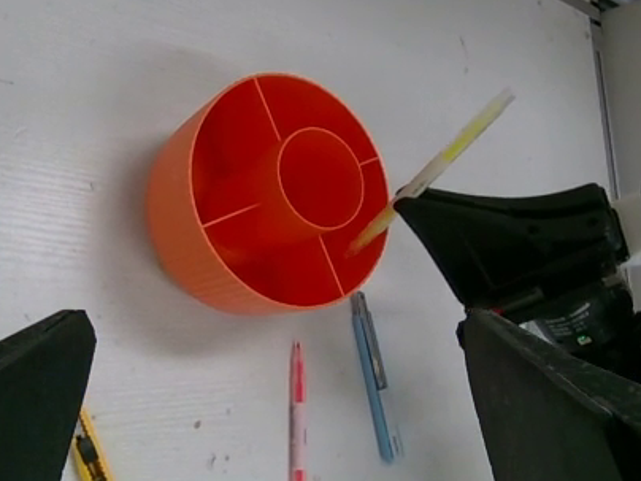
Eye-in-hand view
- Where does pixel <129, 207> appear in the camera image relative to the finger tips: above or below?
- above
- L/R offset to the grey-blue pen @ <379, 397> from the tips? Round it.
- right: 7 cm
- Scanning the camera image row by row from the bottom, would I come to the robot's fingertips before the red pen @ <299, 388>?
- no
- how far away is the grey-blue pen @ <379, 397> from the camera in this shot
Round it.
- 50 cm
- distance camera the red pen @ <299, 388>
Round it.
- 47 cm
